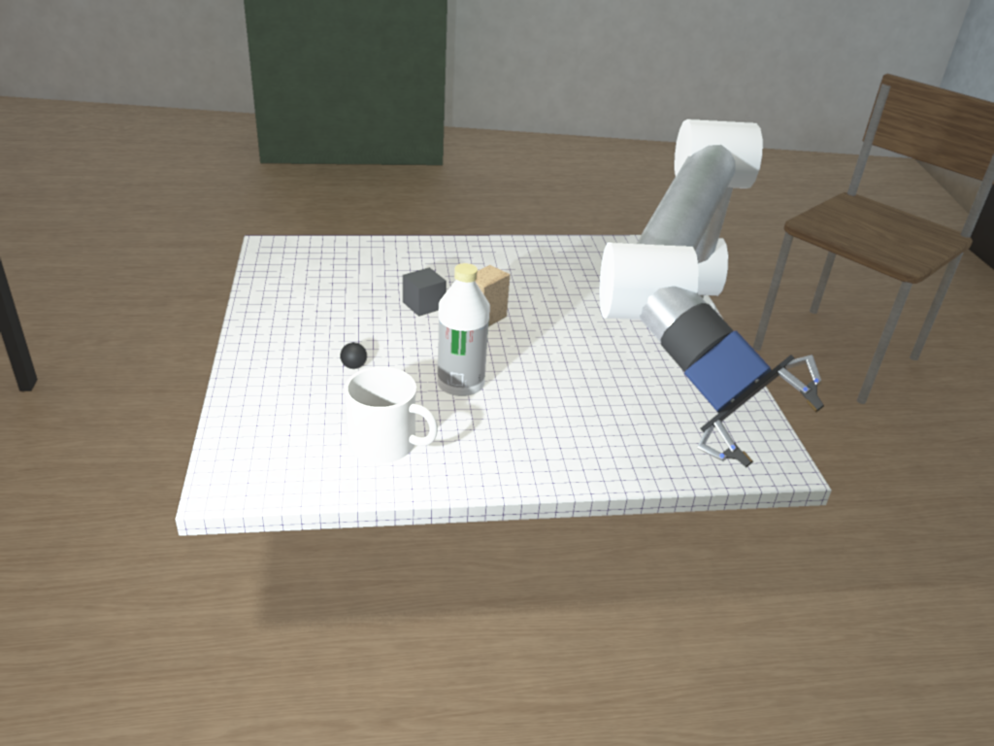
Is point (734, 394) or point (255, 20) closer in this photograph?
point (734, 394)

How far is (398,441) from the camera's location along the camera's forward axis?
1085mm

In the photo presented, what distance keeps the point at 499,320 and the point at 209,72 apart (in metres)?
3.567

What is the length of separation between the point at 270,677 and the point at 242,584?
265 millimetres

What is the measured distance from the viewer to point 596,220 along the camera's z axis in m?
3.643

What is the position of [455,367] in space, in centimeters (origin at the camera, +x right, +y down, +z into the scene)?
(-5.7, -0.7, 119.3)

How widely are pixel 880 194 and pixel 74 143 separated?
12.392 ft

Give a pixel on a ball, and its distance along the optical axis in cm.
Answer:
(353, 356), 123.2 cm

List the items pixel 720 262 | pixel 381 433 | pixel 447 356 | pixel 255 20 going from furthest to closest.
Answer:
1. pixel 255 20
2. pixel 720 262
3. pixel 447 356
4. pixel 381 433

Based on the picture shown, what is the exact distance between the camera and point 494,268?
1.366 metres

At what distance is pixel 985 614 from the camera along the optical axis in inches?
79.77

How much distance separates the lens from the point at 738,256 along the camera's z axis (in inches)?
135.97

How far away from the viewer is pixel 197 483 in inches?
41.19

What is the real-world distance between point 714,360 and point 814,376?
107 millimetres

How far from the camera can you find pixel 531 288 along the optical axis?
1482 mm

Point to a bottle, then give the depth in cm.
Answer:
[463, 335], 116.2 cm

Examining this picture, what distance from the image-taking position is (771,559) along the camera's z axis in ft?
6.979

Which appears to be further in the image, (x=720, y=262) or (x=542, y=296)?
(x=542, y=296)

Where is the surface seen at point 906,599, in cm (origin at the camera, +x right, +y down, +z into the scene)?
(97.4, 53.9, 204.7)
